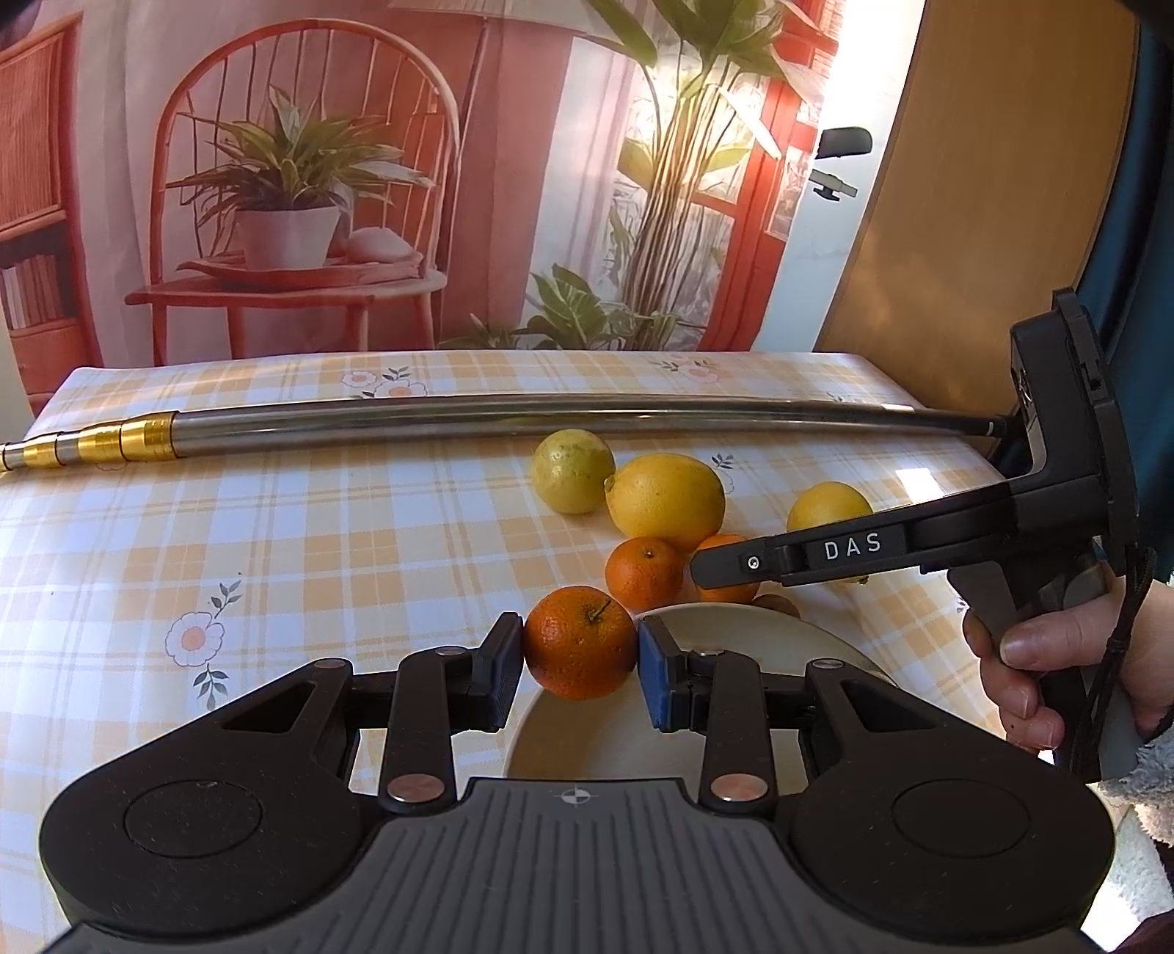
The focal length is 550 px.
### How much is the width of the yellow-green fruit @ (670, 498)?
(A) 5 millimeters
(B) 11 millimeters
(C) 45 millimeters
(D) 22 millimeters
C

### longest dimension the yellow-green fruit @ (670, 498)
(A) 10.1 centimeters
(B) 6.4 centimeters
B

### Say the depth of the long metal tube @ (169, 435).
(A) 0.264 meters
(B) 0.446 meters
A

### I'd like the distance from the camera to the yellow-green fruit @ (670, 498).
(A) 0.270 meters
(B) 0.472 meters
A

